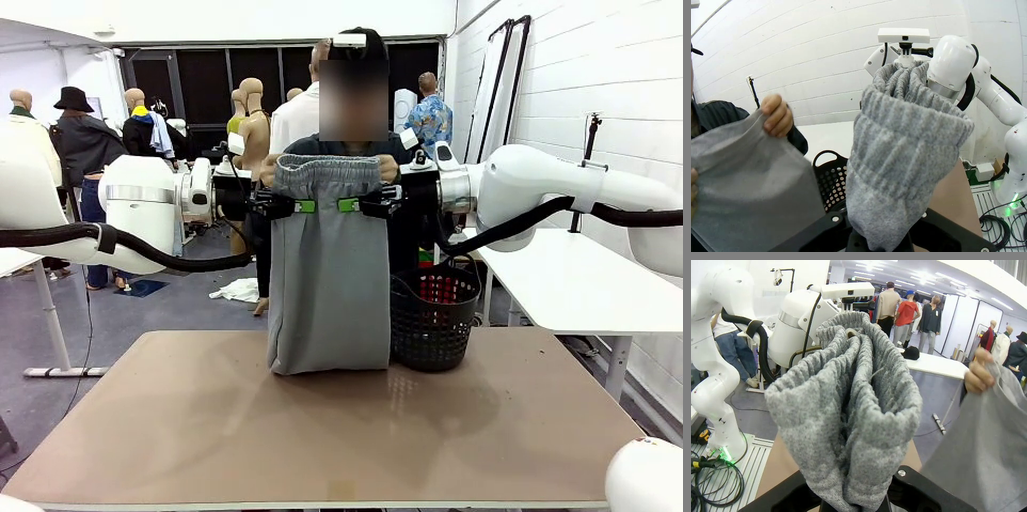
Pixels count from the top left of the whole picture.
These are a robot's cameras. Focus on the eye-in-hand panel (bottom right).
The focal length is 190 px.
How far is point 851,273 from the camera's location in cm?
536.3

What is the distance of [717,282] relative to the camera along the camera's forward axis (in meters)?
0.341

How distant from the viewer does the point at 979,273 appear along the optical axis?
2895 millimetres

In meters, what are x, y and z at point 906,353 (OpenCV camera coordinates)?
(0.482, -0.377, 1.870)

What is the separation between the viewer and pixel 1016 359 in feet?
8.132

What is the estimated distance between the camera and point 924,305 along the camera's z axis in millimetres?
3928

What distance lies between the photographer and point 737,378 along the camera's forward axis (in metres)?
0.636

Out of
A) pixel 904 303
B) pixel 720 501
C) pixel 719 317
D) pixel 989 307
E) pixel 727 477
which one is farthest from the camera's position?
pixel 989 307

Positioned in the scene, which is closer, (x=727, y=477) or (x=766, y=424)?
(x=727, y=477)

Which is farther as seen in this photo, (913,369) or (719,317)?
(719,317)

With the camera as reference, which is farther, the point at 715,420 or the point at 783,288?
the point at 783,288

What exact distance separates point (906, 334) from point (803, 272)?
2415mm

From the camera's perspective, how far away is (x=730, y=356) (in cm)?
216.3

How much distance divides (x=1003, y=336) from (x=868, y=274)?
439.8 cm

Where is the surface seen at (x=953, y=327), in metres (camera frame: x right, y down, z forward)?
(2.836, -1.920, 5.072)

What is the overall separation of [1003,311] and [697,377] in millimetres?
7165

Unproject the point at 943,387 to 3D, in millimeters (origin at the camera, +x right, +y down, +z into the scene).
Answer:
(1701, -83, 3620)

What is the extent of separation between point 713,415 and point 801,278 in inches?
128.03

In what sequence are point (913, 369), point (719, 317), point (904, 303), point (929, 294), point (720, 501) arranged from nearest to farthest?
point (720, 501)
point (913, 369)
point (719, 317)
point (904, 303)
point (929, 294)

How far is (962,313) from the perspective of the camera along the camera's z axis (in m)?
4.664

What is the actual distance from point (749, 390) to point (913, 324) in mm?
3423

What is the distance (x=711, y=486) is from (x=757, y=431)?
53.72 inches

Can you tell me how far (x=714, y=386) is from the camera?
0.531 metres
